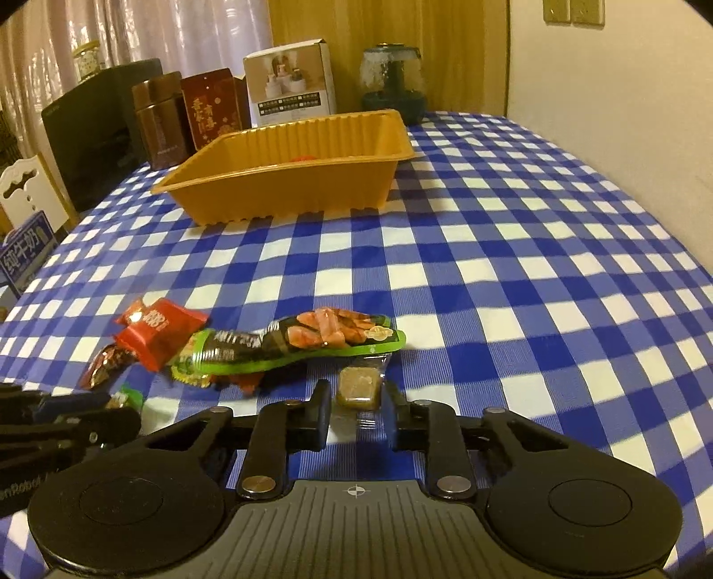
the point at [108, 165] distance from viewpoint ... 0.682 m
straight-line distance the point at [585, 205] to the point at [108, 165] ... 1.081 m
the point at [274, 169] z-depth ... 0.276 m
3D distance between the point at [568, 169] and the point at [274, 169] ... 0.425 m
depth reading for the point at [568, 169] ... 0.402 m
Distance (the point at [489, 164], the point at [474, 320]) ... 0.312 m
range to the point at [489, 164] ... 0.412 m
